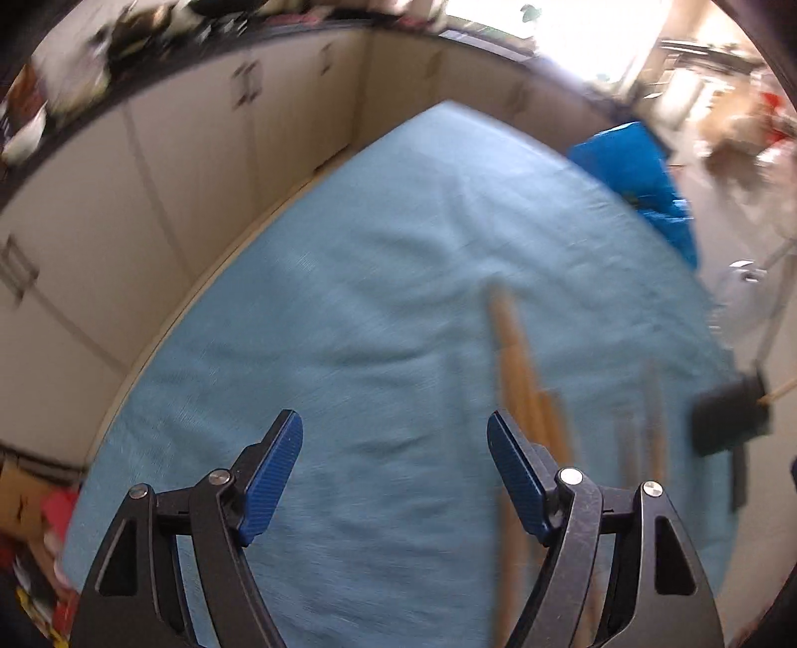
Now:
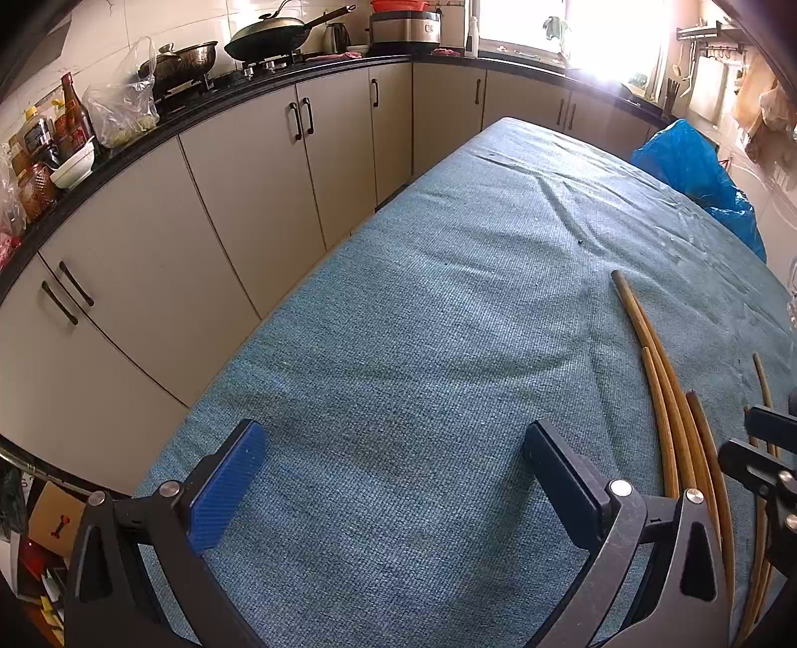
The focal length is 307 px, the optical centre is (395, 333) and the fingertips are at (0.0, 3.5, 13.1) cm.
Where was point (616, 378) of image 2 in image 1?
[468, 372]
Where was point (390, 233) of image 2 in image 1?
[290, 233]
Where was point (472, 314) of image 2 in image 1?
[345, 311]
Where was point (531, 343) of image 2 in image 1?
[390, 339]
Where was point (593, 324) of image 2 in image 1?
[456, 324]
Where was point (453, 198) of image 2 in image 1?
[358, 195]
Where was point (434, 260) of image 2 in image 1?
[322, 262]
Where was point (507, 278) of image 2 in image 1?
[384, 279]
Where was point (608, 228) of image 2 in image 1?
[508, 227]
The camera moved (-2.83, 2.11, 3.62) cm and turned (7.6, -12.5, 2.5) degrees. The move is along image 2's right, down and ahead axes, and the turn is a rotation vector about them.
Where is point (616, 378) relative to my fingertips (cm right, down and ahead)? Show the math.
Same point in image 1: (468, 372)
Lens distortion: too large to triangulate
Estimated depth: about 12.3 cm
Right of the camera: about 11.0 cm
Down from the camera: about 2.2 cm
Offset = (right, down, depth) - fingertips = (11.0, 2.2, 12.3) - (0.0, 3.5, 13.1) = (11.0, -1.3, -0.8) cm
Would the fingertips close on that exact spot? no
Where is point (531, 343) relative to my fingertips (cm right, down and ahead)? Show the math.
Same point in image 1: (390, 339)
Lens distortion: too large to triangulate
Estimated depth: about 13.6 cm
Right of the camera: about 6.4 cm
Down from the camera: about 0.5 cm
Offset = (right, down, depth) - fingertips = (6.4, 0.5, 13.6) - (0.0, 3.5, 13.1) = (6.4, -3.0, 0.5) cm
Would the fingertips close on that exact spot? no
